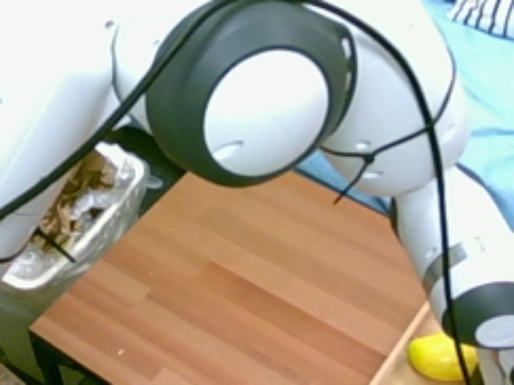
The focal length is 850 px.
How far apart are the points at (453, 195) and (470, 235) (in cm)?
19.8
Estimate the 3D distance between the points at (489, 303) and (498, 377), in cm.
21.6
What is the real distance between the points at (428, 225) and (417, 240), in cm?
1.8
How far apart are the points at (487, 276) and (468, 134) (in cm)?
21.3
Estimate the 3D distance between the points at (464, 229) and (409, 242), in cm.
5.8
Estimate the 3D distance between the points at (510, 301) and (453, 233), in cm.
8.2
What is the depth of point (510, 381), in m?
0.874
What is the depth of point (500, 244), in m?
0.754
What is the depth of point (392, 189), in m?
0.569
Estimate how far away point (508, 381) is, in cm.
87.9
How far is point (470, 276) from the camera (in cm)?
74.1
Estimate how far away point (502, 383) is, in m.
0.893
